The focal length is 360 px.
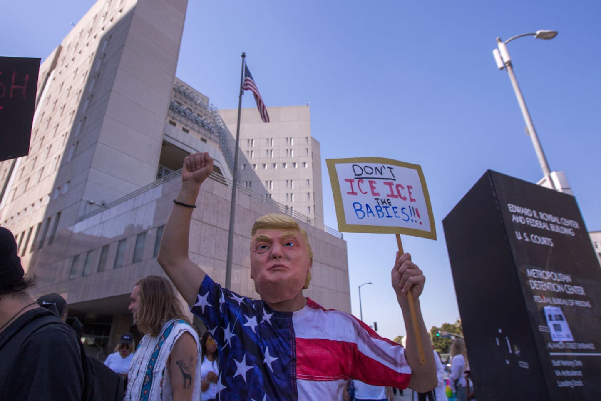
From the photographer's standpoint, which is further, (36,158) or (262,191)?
(262,191)

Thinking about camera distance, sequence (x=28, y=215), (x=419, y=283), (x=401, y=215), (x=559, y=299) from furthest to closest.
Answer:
(x=28, y=215)
(x=559, y=299)
(x=401, y=215)
(x=419, y=283)

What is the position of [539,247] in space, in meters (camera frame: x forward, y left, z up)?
(5.39, -3.51, -0.69)

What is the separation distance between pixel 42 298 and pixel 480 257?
5.82 m

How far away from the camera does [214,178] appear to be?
63.7 feet

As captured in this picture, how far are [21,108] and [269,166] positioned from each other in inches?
2092

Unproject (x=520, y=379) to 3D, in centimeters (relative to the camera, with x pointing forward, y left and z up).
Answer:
(485, -291, -238)

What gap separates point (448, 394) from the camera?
12.0m

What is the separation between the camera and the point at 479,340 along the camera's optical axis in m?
5.79

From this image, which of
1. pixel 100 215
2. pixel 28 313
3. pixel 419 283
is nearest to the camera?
pixel 28 313

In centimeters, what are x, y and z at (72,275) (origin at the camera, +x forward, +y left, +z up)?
(2160, 1365, -451)

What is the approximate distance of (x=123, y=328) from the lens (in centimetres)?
2146

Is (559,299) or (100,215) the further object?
(100,215)

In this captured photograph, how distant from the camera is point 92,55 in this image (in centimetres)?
3466

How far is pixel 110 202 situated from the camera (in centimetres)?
2493

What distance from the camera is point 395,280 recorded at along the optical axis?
85.7 inches

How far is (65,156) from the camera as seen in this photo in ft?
92.3

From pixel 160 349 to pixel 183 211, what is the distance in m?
1.18

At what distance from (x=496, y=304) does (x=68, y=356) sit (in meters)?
5.54

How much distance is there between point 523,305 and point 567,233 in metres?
1.87

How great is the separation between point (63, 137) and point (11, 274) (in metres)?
35.1

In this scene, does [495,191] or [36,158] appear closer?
[495,191]

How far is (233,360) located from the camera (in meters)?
1.93
